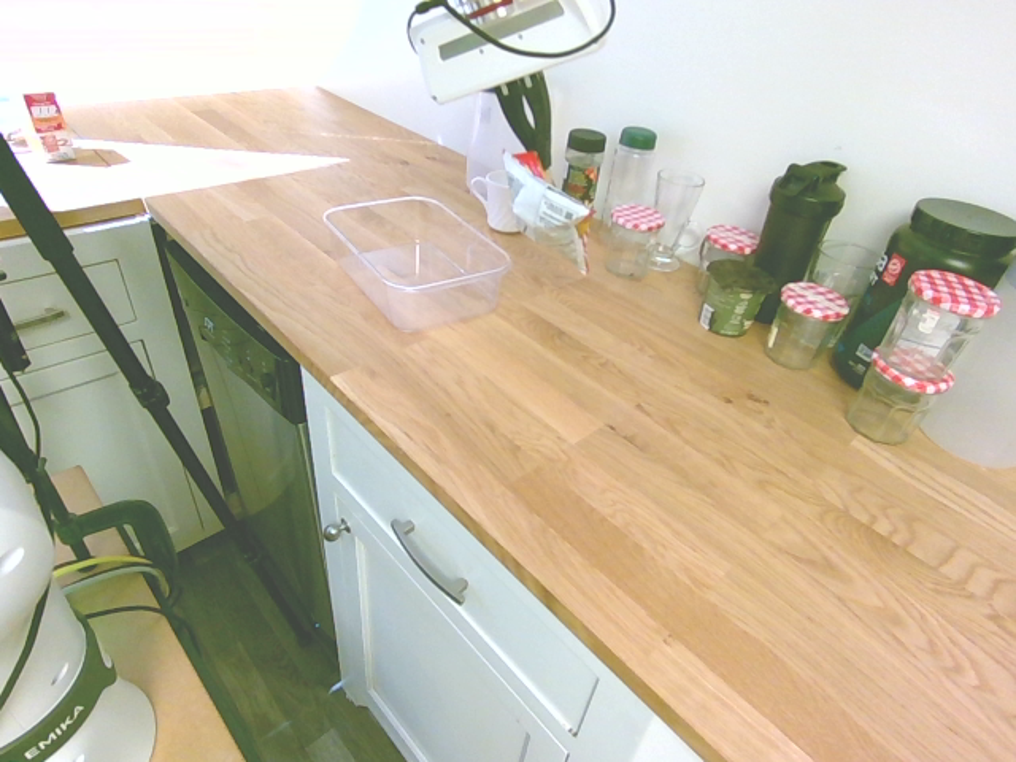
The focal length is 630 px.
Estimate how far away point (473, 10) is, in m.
0.600
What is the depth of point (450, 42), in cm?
63.9
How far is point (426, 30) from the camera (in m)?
0.638
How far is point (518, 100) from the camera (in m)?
0.653
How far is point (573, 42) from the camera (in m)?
0.593
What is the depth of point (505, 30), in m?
0.613
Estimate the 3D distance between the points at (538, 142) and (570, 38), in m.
0.107
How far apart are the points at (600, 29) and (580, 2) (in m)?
0.030
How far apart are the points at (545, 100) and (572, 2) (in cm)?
10.3
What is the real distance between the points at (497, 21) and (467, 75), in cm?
6.1
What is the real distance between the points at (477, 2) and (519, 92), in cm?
9.1
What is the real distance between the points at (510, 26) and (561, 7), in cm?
5.5
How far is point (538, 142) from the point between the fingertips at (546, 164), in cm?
3.0
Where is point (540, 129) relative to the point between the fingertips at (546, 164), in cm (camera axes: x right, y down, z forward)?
-0.9, -2.6, -3.3
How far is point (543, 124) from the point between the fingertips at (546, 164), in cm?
4.7
